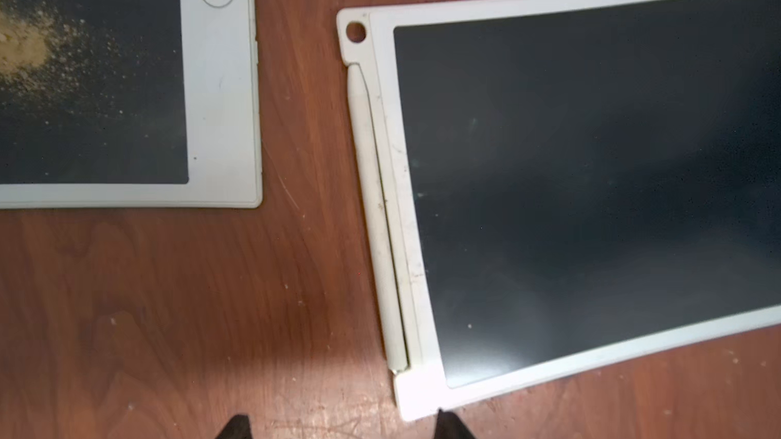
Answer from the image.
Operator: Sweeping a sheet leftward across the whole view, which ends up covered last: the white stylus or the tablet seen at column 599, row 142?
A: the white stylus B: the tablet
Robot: A
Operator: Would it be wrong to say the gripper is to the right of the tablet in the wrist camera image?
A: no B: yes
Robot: B
